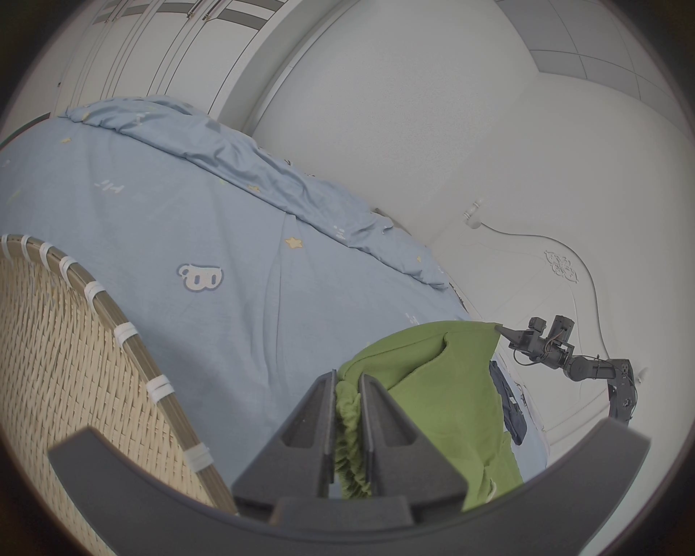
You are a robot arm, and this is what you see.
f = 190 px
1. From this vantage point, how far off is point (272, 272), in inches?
Approximately 9.5 in.
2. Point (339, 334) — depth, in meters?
Roughly 0.239 m from the viewpoint.
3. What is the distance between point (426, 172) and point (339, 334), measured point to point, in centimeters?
The distance is about 169.8 cm.
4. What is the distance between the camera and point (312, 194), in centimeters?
Around 45.2 cm.
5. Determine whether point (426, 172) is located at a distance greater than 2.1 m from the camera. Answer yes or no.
no
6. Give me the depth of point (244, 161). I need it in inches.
Estimated at 14.5 in.
